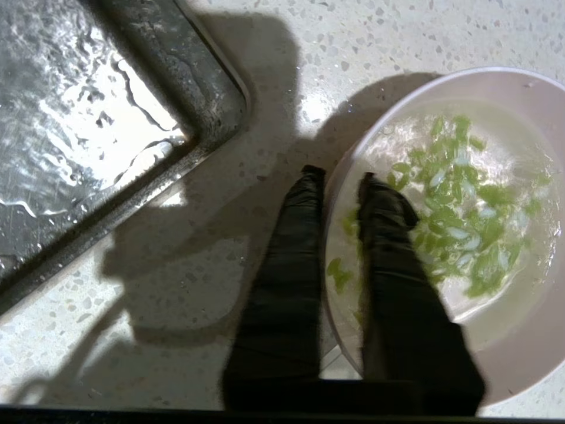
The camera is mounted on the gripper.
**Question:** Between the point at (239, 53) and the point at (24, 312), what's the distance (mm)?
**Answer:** Around 120mm, point to point.

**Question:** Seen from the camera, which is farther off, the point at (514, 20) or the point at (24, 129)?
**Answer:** That would be the point at (514, 20).

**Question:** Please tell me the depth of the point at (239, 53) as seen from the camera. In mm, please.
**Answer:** Looks like 143mm.

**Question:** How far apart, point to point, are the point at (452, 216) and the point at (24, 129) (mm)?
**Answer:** It's about 162mm.

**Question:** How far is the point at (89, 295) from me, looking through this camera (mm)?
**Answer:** Estimated at 138mm.

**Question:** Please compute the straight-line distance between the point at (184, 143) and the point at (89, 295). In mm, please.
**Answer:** It's about 64mm.

